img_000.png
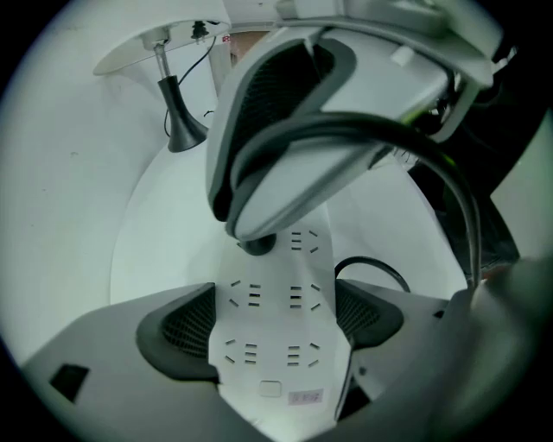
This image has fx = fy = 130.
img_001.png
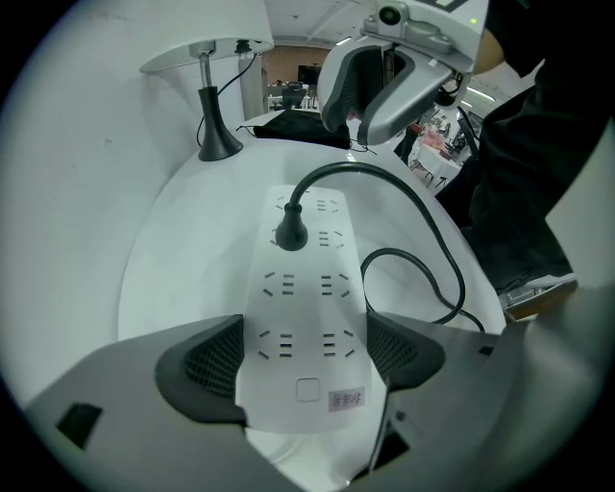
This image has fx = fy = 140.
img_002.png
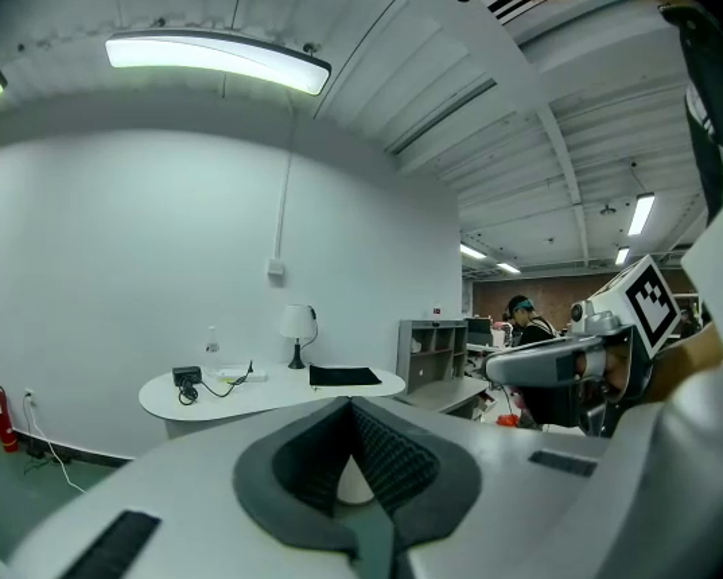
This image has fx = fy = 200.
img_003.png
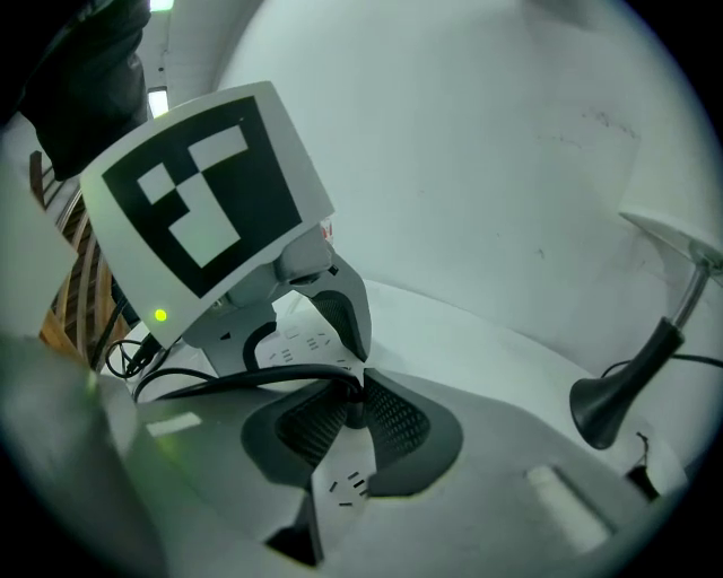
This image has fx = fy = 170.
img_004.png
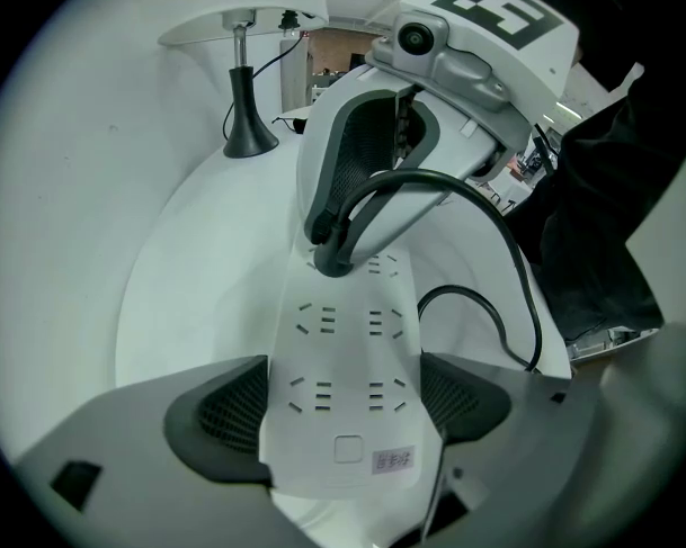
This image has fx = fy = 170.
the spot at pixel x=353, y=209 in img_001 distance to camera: 7.6 in.
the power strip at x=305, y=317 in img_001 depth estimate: 3.8 in.
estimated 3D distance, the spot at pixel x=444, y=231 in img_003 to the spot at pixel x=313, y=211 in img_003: 8.4 in.
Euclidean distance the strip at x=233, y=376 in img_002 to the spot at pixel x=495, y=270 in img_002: 220.3 in.
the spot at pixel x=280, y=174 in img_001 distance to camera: 8.6 in.
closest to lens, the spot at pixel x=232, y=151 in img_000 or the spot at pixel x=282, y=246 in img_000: The spot at pixel x=232, y=151 in img_000.
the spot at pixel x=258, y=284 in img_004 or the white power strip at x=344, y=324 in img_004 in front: The white power strip at x=344, y=324 in img_004.
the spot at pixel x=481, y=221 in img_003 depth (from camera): 7.6 in.
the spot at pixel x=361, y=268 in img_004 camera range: 4.9 in.
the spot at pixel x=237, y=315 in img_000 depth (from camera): 3.3 in.
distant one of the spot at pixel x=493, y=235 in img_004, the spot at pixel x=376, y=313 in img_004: The spot at pixel x=493, y=235 in img_004.
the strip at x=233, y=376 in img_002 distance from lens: 29.6 in.
